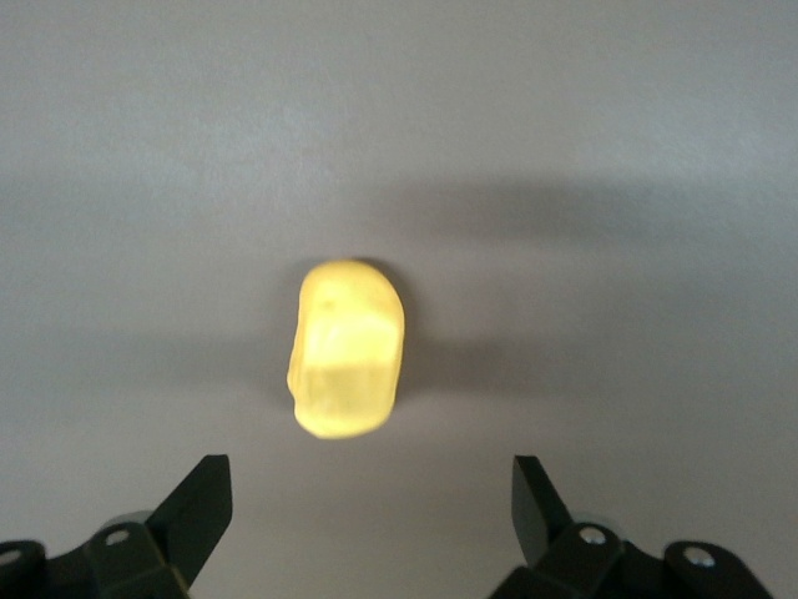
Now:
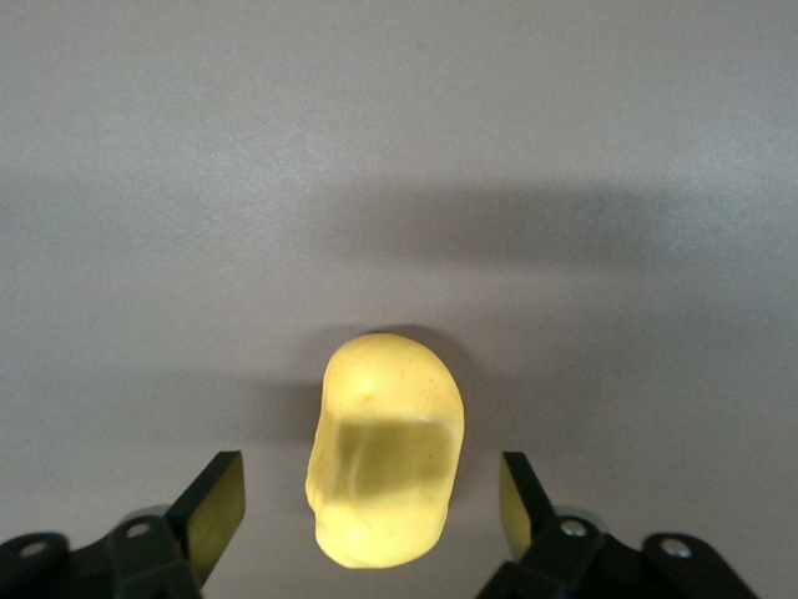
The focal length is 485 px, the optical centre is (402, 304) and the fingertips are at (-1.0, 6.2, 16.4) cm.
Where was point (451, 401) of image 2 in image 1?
[393, 306]
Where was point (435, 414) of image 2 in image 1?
[381, 316]
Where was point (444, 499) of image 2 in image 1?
[391, 383]
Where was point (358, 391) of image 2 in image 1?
[324, 299]
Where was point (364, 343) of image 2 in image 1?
[327, 265]
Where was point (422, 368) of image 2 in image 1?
[369, 282]
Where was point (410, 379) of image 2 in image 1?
[361, 289]
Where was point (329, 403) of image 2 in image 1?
[304, 311]
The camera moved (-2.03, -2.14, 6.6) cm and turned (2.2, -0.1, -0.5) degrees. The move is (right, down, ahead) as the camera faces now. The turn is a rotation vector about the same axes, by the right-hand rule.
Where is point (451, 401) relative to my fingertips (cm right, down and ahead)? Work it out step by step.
Same point in image 1: (393, 306)
Lens distortion: small
Without the rotation = (393, 306) rotated by (-2.2, 0.1, 0.5) degrees = (394, 325)
Parallax in y = 325 − 401 = -76 px
Pixels from centre = 325 − 304 = 21 px
Depth = (focal length × move down − pixels from centre × move ahead) ÷ parallax = (485 × (-2.14) − 21 × 6.6) ÷ (-76) = (-1037.9 − 138.6) ÷ (-76) = -1176.5 ÷ (-76) = 15.5 cm
Right of the camera = (x − centre x) × depth ÷ focal length = (451 − 402) × 15.5 ÷ 485 = 1.6 cm
Down from the camera = (y − centre y) × depth ÷ focal length = (401 − 304) × 15.5 ÷ 485 = 3.1 cm
Offset = (right, down, depth) − fingertips = (1.6, 3.1, 15.5) − (-1.0, 6.2, 16.4) = (2.6, -3.1, -0.9) cm
Is that point where the fingertips would close? no
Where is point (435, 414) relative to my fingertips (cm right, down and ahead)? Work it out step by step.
Same point in image 1: (381, 316)
Lens distortion: small
Without the rotation = (381, 316) rotated by (-2.2, 0.1, 0.5) degrees = (382, 334)
Parallax in y = 334 − 414 = -80 px
Pixels from centre = 334 − 304 = 30 px
Depth = (focal length × move down − pixels from centre × move ahead) ÷ parallax = (485 × (-2.14) − 30 × 6.6) ÷ (-80) = (-1037.9 − 198) ÷ (-80) = -1235.9 ÷ (-80) = 15.4 cm
Right of the camera = (x − centre x) × depth ÷ focal length = (435 − 402) × 15.4 ÷ 485 = 1.0 cm
Down from the camera = (y − centre y) × depth ÷ focal length = (414 − 304) × 15.4 ÷ 485 = 3.5 cm
Offset = (right, down, depth) − fingertips = (1.0, 3.5, 15.4) − (-1.0, 6.2, 16.4) = (2.0, -2.7, -1.0) cm
Is that point where the fingertips would close? no
